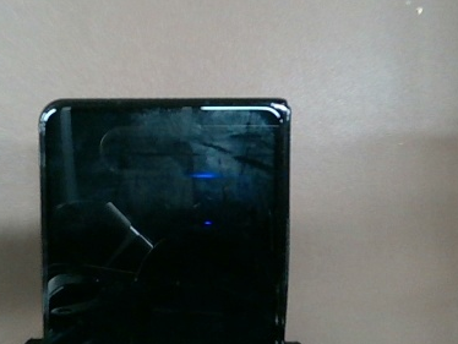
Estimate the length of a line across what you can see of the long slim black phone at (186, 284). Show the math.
Real span ≈ 6.9 cm
Opposite edges: (44, 284), (287, 284)
Apparent span = 287 - 44 = 243 px
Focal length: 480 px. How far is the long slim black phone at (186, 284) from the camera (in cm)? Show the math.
Depth = focal length × real span / apparent span = 480 × 6.9 / 243 = 13.6 cm
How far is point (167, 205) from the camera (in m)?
0.13
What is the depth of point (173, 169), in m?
0.13
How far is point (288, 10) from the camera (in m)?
0.22
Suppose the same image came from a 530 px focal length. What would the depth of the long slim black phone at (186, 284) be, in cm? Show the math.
Depth = focal length × real span / apparent span = 530 × 6.9 / 243 = 15.0 cm
